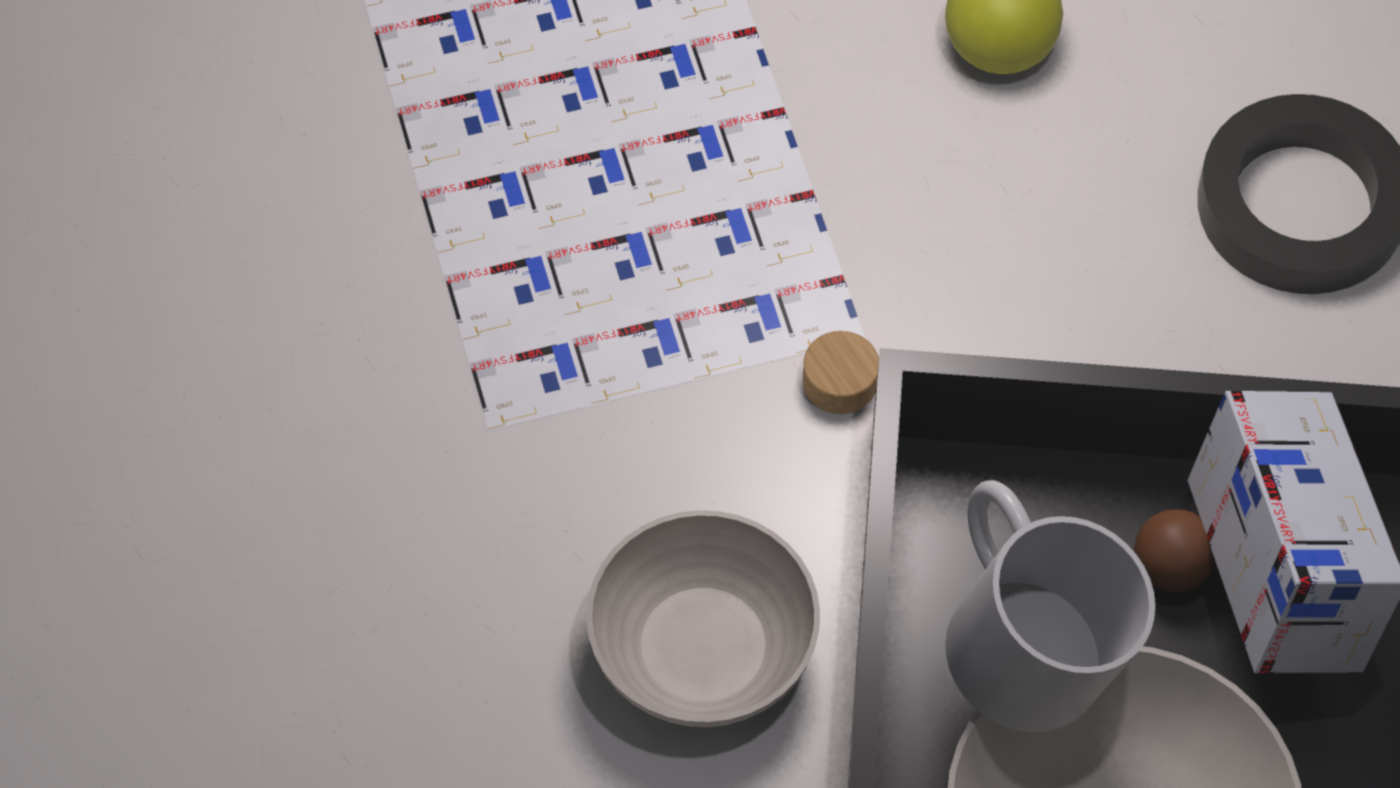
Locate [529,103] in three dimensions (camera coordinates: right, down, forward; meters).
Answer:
(-0.096, -0.163, 1.980)

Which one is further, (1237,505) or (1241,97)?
(1241,97)

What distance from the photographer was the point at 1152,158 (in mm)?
1963

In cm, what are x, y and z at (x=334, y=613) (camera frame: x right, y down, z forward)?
(-18.9, 11.4, 182.6)

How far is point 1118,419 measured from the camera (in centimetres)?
183.7

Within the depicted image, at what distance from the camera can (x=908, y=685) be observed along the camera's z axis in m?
1.80

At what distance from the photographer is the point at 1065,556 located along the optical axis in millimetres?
1737

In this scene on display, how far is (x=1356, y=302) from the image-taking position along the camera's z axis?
191.8 cm

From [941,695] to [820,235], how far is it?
0.28 meters

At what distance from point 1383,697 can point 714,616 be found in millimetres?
344

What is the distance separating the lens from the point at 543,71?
6.530 feet

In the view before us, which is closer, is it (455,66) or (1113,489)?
(1113,489)

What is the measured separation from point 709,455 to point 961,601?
15.7 centimetres

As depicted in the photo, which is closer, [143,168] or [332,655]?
[332,655]

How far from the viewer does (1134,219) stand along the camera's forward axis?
1944 mm

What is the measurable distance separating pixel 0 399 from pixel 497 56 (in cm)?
34.1

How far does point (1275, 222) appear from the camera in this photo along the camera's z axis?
1.94 meters
